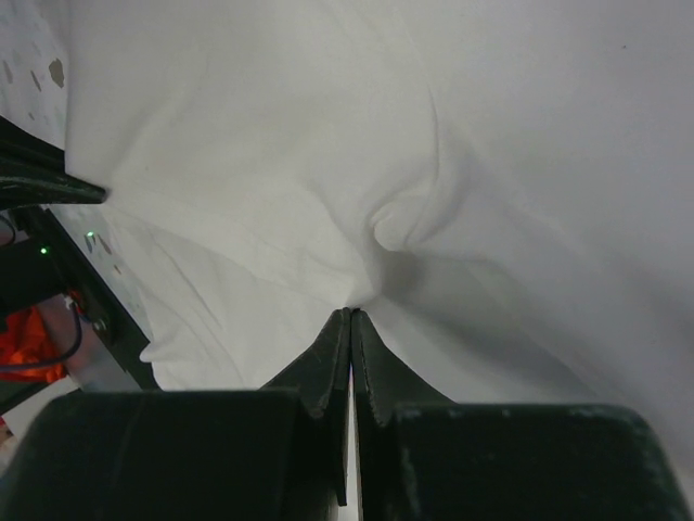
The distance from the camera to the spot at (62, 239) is 0.421 meters.
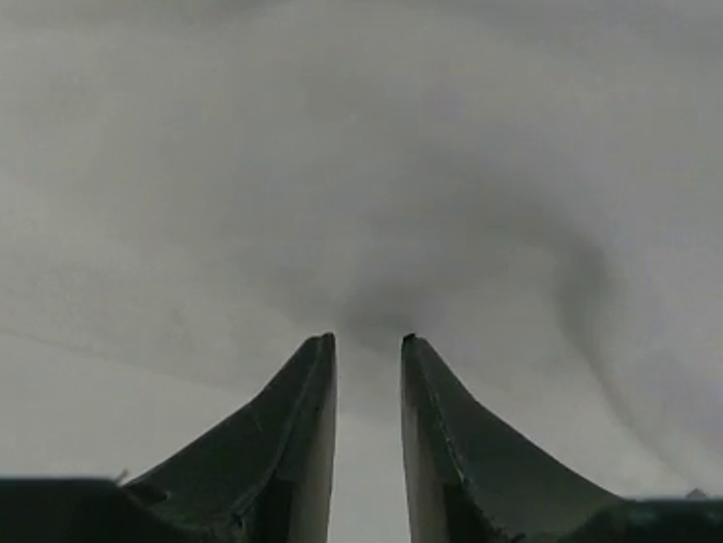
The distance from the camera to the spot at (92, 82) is 0.132 meters.
